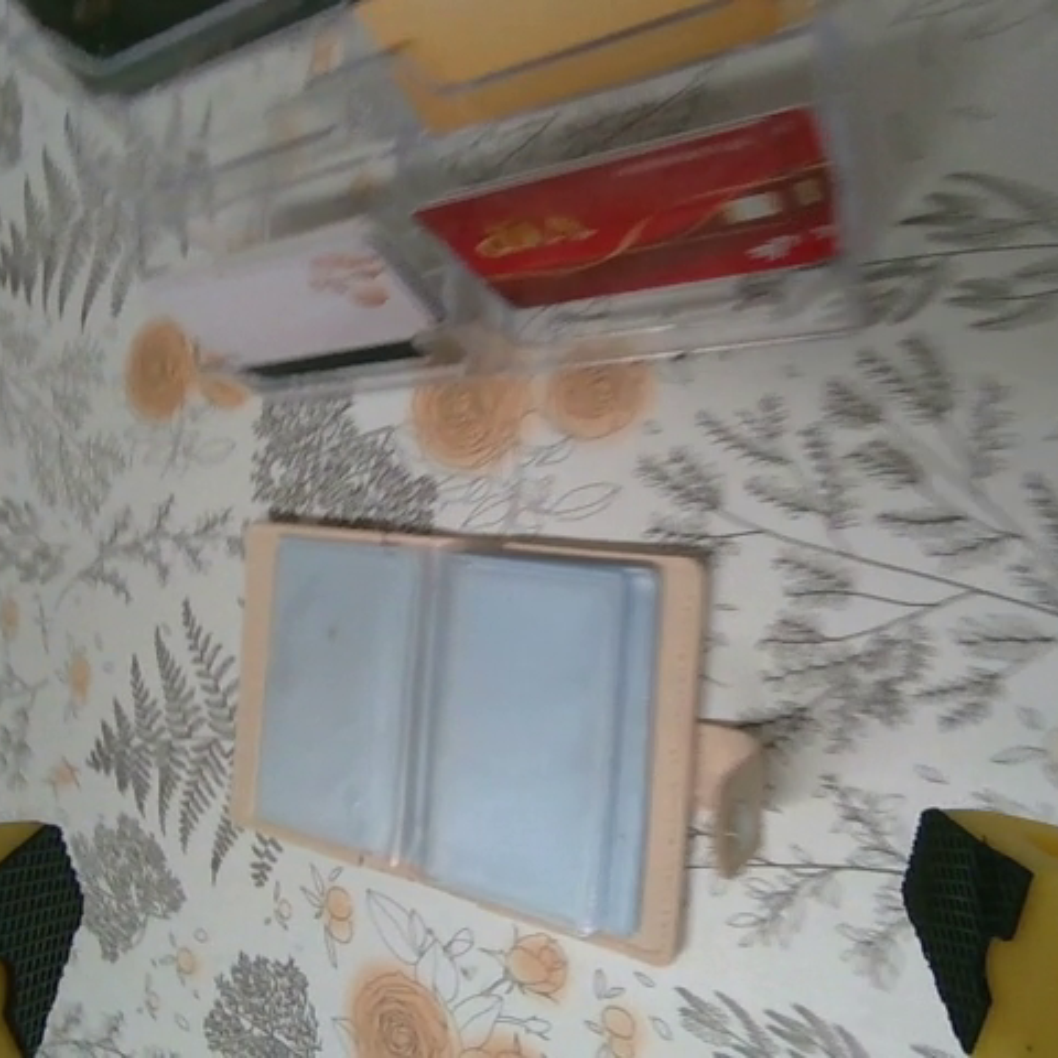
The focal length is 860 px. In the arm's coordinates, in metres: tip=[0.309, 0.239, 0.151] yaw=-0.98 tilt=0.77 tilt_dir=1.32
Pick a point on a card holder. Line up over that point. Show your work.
Card holder: pixel (463, 741)
Spot straight below the gripper: (793, 722)
Error right in the image ~ -0.090 m
Error up in the image ~ -0.008 m
Image right, in the arm's axes = (cos(yaw), sin(yaw)) = (cos(-0.98), sin(-0.98)) = (0.557, -0.830)
Image up, in the arm's axes = (-sin(yaw), cos(yaw)) = (0.830, 0.557)
Move = error right * image right + error up * image up = -0.090 * (0.557, -0.830) + (-0.008) * (0.830, 0.557) = (-0.057, 0.070) m
Goal = tip + move = (0.309, 0.239) + (-0.057, 0.070) = (0.252, 0.309) m
Length of the move = sqrt((-0.057)**2 + 0.070**2) = 0.090 m
Lined up already (within 0.02 m)? 0.090 >= 0.02, so no
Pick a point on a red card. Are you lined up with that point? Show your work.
Red card: pixel (629, 210)
Spot straight below the gripper: (793, 722)
Error right in the image ~ -0.019 m
Error up in the image ~ 0.116 m
Image right, in the arm's axes = (cos(yaw), sin(yaw)) = (cos(-0.98), sin(-0.98)) = (0.557, -0.830)
Image up, in the arm's axes = (-sin(yaw), cos(yaw)) = (0.830, 0.557)
Move = error right * image right + error up * image up = -0.019 * (0.557, -0.830) + 0.116 * (0.830, 0.557) = (0.086, 0.080) m
Goal = tip + move = (0.309, 0.239) + (0.086, 0.080) = (0.395, 0.319) m
Length of the move = sqrt(0.086**2 + 0.080**2) = 0.117 m
Lined up (within 0.02 m)? 0.117 >= 0.02, so no
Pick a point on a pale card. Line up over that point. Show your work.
Pale card: pixel (318, 307)
Spot straight below the gripper: (793, 722)
Error right in the image ~ -0.113 m
Error up in the image ~ 0.115 m
Image right, in the arm's axes = (cos(yaw), sin(yaw)) = (cos(-0.98), sin(-0.98)) = (0.557, -0.830)
Image up, in the arm's axes = (-sin(yaw), cos(yaw)) = (0.830, 0.557)
Move = error right * image right + error up * image up = -0.113 * (0.557, -0.830) + 0.115 * (0.830, 0.557) = (0.033, 0.158) m
Goal = tip + move = (0.309, 0.239) + (0.033, 0.158) = (0.342, 0.397) m
Length of the move = sqrt(0.033**2 + 0.158**2) = 0.161 m
Lined up already (within 0.02 m)? 0.161 >= 0.02, so no
